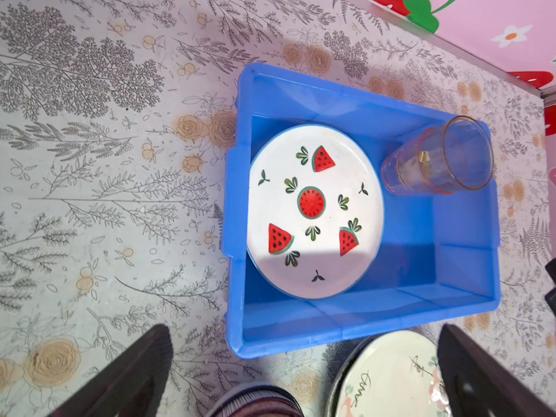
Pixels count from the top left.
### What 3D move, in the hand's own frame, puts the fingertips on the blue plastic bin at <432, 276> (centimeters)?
20.9 cm to the right / 24.4 cm down / 27.5 cm forward

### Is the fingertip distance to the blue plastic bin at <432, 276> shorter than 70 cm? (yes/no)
yes

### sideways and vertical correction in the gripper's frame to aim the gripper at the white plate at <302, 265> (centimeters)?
0.1 cm to the left / 15.3 cm down

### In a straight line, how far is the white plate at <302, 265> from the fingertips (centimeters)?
~25.4 cm

